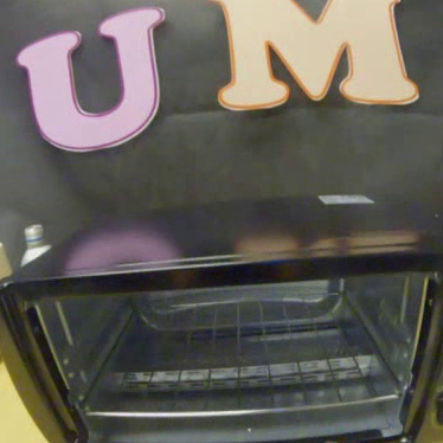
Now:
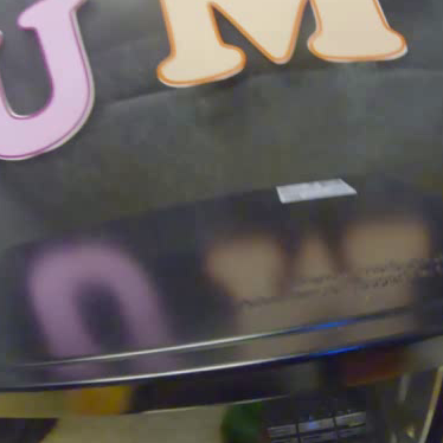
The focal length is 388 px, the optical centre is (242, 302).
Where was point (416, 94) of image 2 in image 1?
[421, 135]
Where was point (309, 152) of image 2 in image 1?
[329, 176]
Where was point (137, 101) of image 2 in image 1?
[195, 116]
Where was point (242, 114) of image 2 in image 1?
[279, 138]
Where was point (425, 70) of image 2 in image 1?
[431, 115]
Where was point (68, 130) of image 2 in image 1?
[129, 133]
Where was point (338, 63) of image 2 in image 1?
[361, 104]
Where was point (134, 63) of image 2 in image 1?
[198, 83]
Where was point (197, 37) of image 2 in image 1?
[253, 70]
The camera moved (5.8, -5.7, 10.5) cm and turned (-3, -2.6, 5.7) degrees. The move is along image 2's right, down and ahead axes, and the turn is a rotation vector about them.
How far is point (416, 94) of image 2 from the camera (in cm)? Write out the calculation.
Same point in image 1: (421, 135)
Lens distortion: too large to triangulate
Depth ≈ 45.5 cm
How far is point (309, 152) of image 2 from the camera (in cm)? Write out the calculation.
Same point in image 1: (329, 176)
Lens distortion: too large to triangulate
Depth ≈ 51.6 cm
